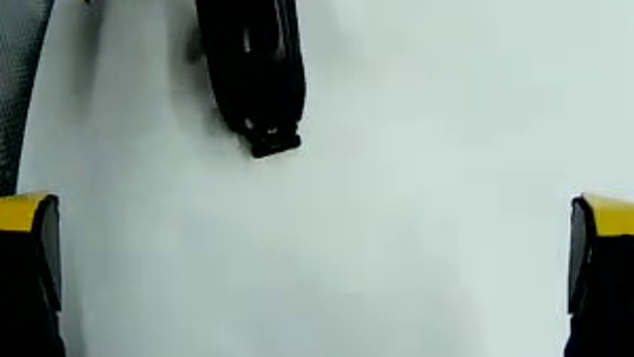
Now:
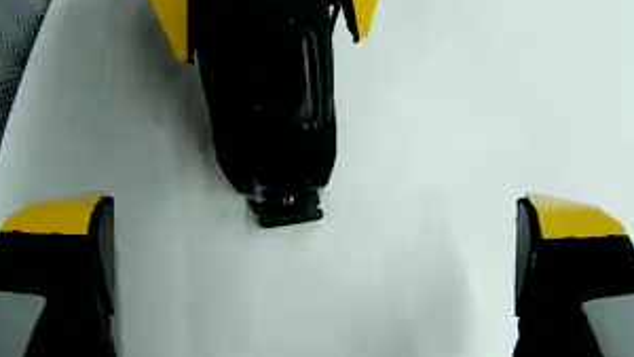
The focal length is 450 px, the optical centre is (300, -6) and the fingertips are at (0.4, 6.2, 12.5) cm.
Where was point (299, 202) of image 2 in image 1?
[282, 132]
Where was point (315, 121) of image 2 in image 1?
[287, 60]
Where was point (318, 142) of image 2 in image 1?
[290, 78]
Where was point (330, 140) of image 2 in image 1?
[300, 77]
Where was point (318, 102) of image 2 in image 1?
[288, 46]
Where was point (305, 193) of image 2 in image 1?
[286, 124]
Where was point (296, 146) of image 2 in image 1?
[276, 84]
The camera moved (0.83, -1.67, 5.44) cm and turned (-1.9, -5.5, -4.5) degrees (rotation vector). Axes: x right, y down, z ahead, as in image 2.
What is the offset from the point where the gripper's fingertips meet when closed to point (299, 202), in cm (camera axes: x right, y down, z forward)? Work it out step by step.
Match in image 1: (282, 132)
Lens distortion: too large to triangulate
Estimated depth ~ 14.9 cm
Right of the camera ~ 0.0 cm
Down from the camera ~ 7.5 cm
From the fingertips = (right, down, depth) - fingertips = (0.0, 7.5, 14.9) - (0.4, 6.2, 12.5) = (-0.4, 1.3, 2.4) cm
Would closing now pinch that exact spot? no
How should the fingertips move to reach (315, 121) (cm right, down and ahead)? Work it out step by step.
Match in image 1: (287, 60)
Lens distortion: small
With the camera's turn undone = (287, 60) rotated by (1.9, 5.5, 4.5) degrees = (326, 45)
Parallax in y = 45 - 121 = -76 px
Pixels from centre = 45 - (-6) = 51 px
Depth = (focal length * move down - pixels from centre * move ahead) / parallax = (450 * (-1.67) - 51 * 5.44) / (-76) = (-751.5 - 277.44) / (-76) = -1028.94 / (-76) = 13.5 cm
Right of the camera ~ 0.5 cm
Down from the camera ~ 4.0 cm
From the fingertips = (right, down, depth) - fingertips = (0.5, 4.0, 13.5) - (0.4, 6.2, 12.5) = (0.1, -2.2, 1.0) cm
Would closing now pinch that exact spot? no
